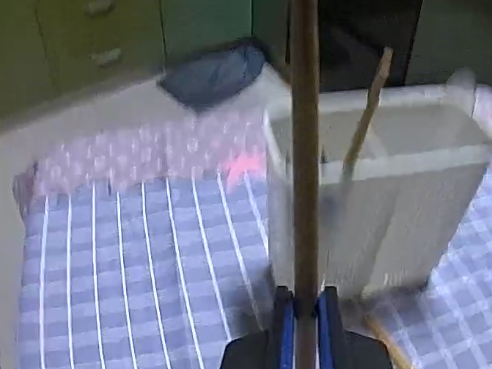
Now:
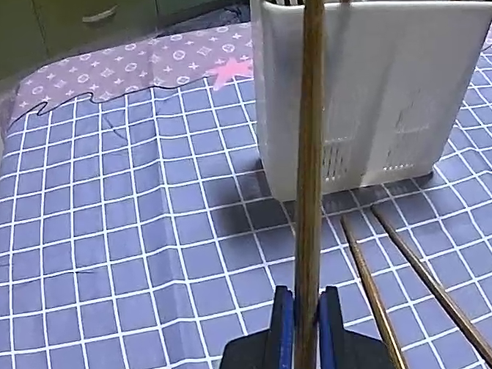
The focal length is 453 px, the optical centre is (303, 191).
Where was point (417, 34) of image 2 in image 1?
[420, 179]
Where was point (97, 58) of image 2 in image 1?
[113, 142]
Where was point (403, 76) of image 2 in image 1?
[405, 211]
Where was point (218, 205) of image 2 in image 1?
[232, 307]
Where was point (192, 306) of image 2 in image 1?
out of view
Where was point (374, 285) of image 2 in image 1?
out of view
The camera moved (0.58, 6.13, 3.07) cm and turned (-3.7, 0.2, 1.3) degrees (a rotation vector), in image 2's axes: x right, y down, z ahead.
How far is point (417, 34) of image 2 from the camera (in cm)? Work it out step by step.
Same point in image 1: (420, 179)
Lens distortion: too large to triangulate
Depth ≈ 23.5 cm
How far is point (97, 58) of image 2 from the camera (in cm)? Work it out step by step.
Same point in image 1: (113, 142)
Lens distortion: too large to triangulate
Depth ≈ 44.3 cm
